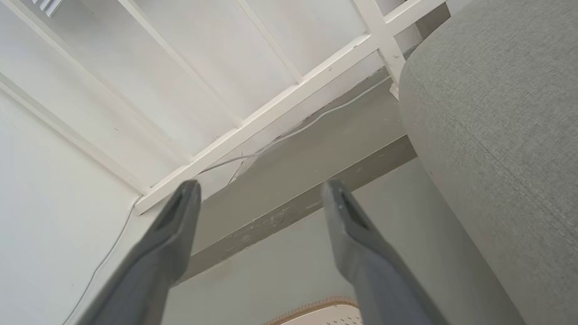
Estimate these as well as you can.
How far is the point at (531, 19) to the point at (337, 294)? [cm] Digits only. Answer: 51.9
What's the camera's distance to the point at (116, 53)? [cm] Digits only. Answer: 88.6
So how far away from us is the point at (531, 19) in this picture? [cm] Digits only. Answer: 29.9
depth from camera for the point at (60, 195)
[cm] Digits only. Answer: 79.1
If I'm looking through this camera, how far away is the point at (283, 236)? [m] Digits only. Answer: 0.817
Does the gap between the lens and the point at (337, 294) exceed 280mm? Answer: Yes
